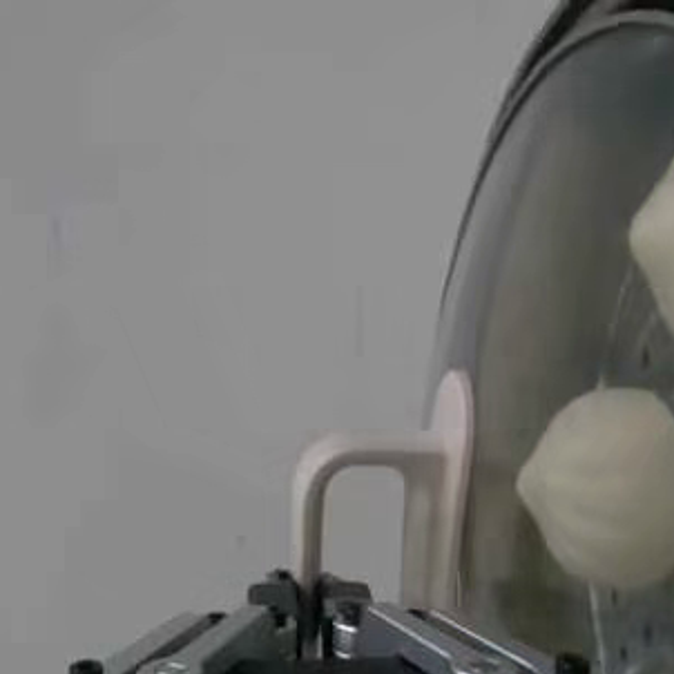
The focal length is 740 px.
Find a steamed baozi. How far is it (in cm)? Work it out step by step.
Location: (605, 474)
Opposite edges: (567, 404), (664, 577)
Size in pixels = sqrt((664 - 567)^2 + (577 - 404)^2) = 198 px
Actual size ≈ 7.1 cm
Distance = focal length * actual size / size in pixels = 740 * 7.1 / 198 = 26.5 cm
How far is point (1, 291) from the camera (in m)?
0.54
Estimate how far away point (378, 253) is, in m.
0.53
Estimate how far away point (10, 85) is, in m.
0.51
